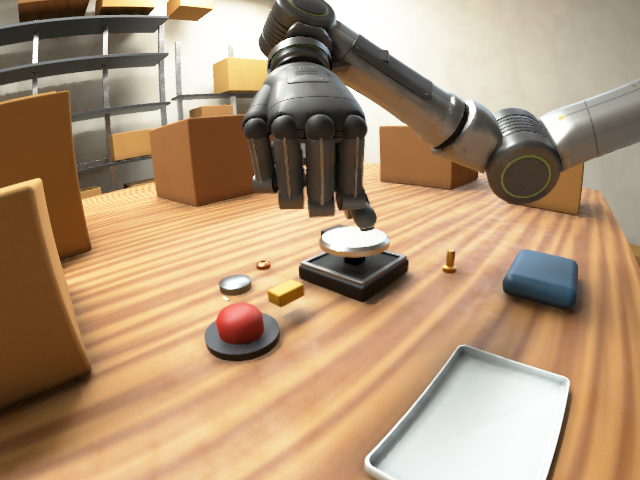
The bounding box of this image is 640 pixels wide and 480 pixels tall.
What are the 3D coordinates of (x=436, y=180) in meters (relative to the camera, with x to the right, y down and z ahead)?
(0.463, -0.236, 1.219)

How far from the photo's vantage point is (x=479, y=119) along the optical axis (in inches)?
13.01

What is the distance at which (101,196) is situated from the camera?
1665mm

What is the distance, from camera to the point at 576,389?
23.0 cm

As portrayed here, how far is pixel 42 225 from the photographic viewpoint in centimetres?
24.2

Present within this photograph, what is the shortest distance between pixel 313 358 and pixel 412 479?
17.3cm

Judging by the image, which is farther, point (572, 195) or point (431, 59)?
point (431, 59)

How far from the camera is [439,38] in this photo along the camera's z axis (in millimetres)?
2823

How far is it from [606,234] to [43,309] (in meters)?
1.129

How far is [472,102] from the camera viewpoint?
34.6 cm

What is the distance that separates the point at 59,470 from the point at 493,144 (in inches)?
22.09

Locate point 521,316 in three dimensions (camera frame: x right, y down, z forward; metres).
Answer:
(0.269, 0.102, 0.368)

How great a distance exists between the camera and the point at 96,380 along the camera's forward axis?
280 mm

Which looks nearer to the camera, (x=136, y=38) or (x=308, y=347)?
(x=308, y=347)

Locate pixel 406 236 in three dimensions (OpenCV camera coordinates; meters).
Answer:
(0.190, -0.008, 0.698)

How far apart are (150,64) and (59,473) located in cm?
358.6

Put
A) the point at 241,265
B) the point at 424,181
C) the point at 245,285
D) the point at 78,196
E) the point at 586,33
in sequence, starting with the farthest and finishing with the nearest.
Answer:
the point at 586,33 → the point at 424,181 → the point at 78,196 → the point at 241,265 → the point at 245,285

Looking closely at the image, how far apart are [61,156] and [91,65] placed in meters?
2.591

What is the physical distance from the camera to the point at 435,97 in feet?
1.097

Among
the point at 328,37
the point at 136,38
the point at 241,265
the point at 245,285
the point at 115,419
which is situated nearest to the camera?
the point at 115,419

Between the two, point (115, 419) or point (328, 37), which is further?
point (328, 37)

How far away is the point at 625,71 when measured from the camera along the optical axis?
1.661m

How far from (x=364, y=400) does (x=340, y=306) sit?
0.573 feet
